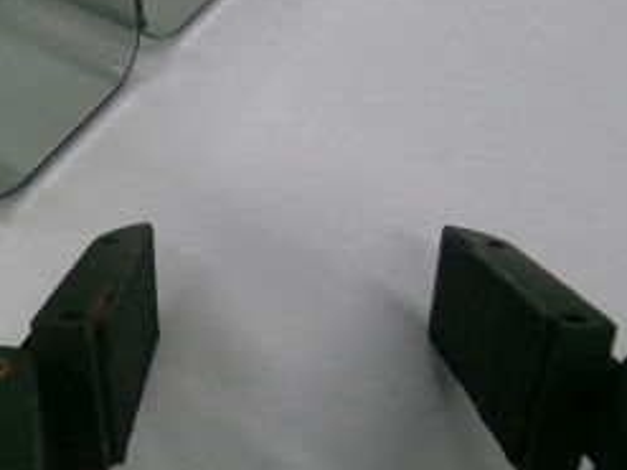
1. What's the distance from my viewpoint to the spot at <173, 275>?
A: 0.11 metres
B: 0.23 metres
A: 0.11 metres
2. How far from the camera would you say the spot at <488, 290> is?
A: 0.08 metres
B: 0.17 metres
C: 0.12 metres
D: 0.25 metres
A: 0.08 metres
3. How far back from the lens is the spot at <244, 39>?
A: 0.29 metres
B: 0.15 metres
B: 0.15 metres
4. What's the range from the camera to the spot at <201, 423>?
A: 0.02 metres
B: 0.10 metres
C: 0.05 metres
B: 0.10 metres
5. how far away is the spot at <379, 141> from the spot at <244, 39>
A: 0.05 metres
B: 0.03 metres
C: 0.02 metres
A: 0.05 metres
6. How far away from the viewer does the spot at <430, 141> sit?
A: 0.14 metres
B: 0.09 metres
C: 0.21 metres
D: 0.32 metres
A: 0.14 metres
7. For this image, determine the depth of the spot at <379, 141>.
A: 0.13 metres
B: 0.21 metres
A: 0.13 metres
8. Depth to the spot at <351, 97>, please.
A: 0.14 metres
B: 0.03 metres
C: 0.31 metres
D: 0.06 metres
A: 0.14 metres
